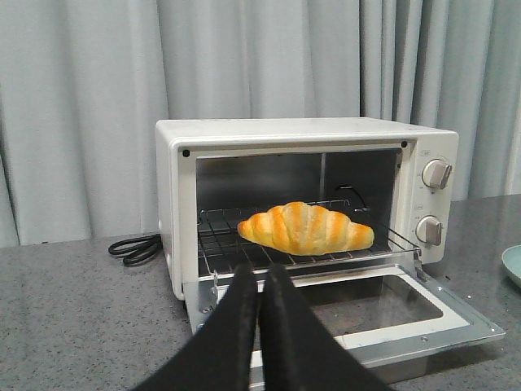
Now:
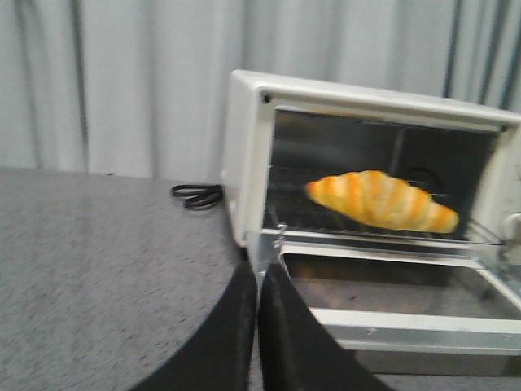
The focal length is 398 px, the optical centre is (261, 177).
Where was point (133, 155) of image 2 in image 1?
[64, 219]
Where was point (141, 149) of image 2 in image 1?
[72, 212]
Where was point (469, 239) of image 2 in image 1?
[389, 247]
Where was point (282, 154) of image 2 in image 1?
[215, 193]
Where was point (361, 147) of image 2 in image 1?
[288, 173]
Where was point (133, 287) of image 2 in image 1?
[75, 365]
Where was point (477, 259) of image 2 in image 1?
[399, 265]
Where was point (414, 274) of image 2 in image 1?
[349, 290]
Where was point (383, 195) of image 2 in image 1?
[306, 225]
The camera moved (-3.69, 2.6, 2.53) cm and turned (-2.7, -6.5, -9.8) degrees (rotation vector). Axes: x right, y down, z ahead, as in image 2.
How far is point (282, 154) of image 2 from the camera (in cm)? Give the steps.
Same point in image 1: (215, 193)
Lens distortion: small
With the camera's turn undone = (215, 193) rotated by (2.7, 6.5, 9.8) degrees = (260, 170)
Shift in x = 260 - 282 = -22 px
Pixels from centre = 260 - 261 = -1 px
Depth = (focal length * move right - pixels from centre * move ahead) / shift = (398 * (-3.69) - (-1) * 2.53) / (-22) = (-1468.62 - (-2.53)) / (-22) = -1466.09 / (-22) = 66.6 cm
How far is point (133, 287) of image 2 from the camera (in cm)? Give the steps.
Same point in image 1: (75, 365)
Lens distortion: small
With the camera's turn undone = (75, 365) rotated by (2.7, 6.5, 9.8) degrees = (105, 306)
Shift in x = 105 - 133 = -28 px
Pixels from centre = 105 - 261 = -156 px
Depth = (focal length * move right - pixels from centre * move ahead) / shift = (398 * (-3.69) - (-156) * 2.53) / (-28) = (-1468.62 - (-394.68)) / (-28) = -1073.94 / (-28) = 38.4 cm
